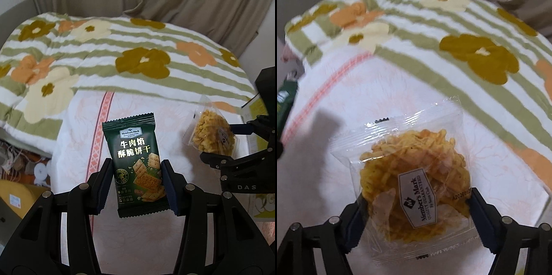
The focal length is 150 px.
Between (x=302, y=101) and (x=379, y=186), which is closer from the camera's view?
(x=379, y=186)

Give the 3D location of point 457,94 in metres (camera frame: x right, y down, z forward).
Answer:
(0.106, -0.110, 0.349)

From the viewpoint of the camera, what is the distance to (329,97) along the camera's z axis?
160mm

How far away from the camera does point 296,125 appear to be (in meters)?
0.155

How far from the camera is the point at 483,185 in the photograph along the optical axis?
0.137 m

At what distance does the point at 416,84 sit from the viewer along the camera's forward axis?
0.168 metres

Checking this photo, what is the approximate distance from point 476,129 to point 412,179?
0.342ft

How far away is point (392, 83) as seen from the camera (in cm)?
16.7

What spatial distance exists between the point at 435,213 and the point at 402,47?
44.8 centimetres

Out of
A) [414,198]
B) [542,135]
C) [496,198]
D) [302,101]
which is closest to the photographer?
[414,198]

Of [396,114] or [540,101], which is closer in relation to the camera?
[396,114]

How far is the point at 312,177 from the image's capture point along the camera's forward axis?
0.134 metres

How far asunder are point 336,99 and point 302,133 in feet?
0.204

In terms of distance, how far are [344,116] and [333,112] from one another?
0.019 meters

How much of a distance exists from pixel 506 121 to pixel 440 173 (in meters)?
0.332

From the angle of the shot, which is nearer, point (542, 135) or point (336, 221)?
point (336, 221)

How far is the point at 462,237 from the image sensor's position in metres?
0.103

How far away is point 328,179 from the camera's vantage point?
132 millimetres

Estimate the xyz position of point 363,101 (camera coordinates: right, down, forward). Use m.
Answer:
(-0.057, -0.040, 0.156)

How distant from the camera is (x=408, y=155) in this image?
0.092 m

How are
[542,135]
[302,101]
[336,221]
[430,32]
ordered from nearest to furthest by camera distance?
[336,221]
[302,101]
[542,135]
[430,32]

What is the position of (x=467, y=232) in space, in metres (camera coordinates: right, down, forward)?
(0.046, 0.081, 0.103)

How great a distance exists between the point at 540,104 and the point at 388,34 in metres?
0.557
